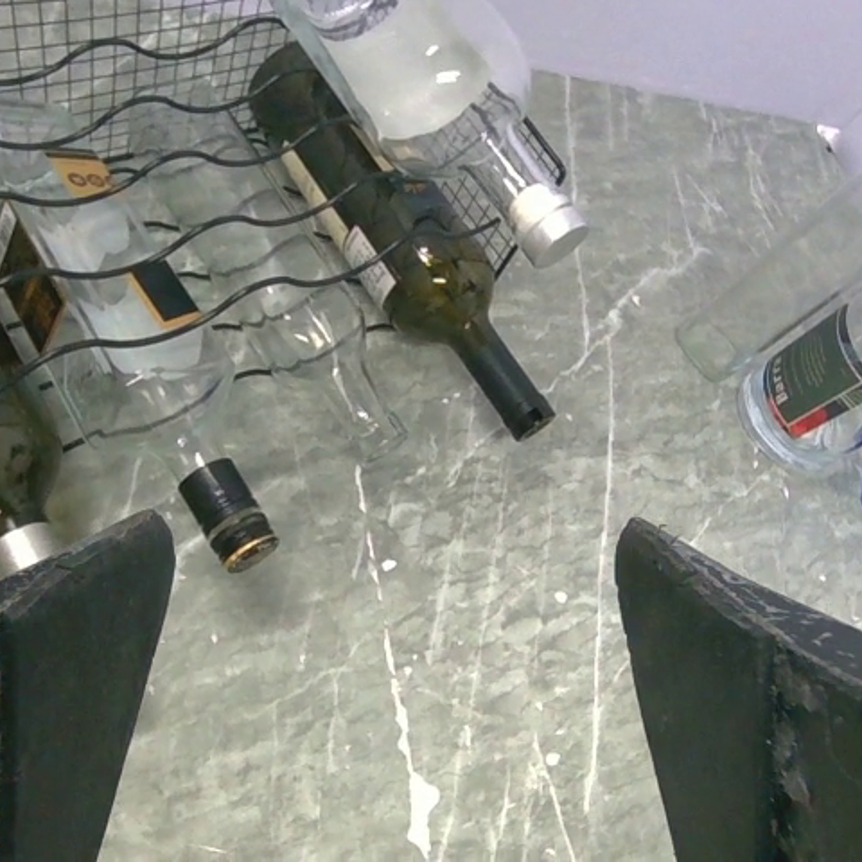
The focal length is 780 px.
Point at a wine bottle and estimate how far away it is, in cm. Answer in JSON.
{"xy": [422, 67], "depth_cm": 42.8}
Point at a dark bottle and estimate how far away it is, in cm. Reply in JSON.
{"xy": [428, 282], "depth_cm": 46.5}
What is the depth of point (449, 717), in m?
0.424
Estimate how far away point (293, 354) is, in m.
0.481
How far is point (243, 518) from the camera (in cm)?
36.3
